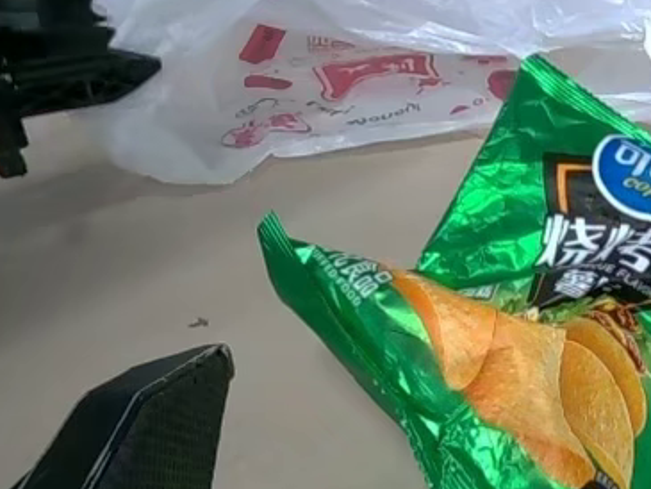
So which is further, point <177, 454> or point <521, 263>? point <521, 263>
Looking at this photo, what's the depth of point <320, 284>, in millimetres? ~212 mm
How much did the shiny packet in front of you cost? I can't tell what it cost from this photo.
Relative to the camera, is point <502, 125> nearer than the green snack packet located at <566, 364>? nope
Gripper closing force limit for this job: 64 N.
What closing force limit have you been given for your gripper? The gripper's closing force limit is 64 N.
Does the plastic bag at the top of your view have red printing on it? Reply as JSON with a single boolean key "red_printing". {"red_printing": true}
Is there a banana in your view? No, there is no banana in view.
